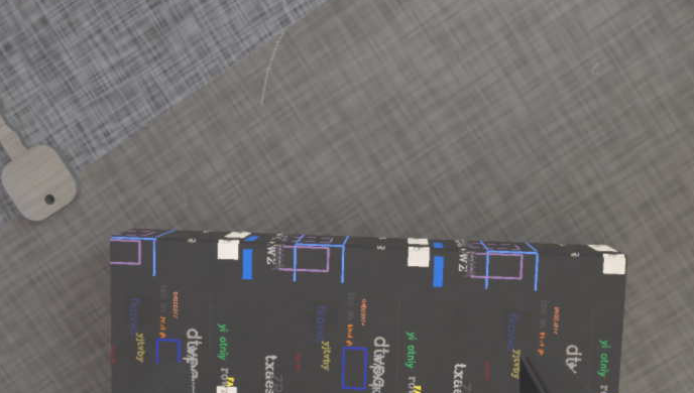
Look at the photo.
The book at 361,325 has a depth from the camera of 19.5 cm.
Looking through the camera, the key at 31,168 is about 21.5 cm away.
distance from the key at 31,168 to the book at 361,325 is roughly 13.6 cm
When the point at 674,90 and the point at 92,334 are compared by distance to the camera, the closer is the point at 674,90.
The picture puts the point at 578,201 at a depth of 20.1 cm.
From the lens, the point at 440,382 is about 19.4 cm away.
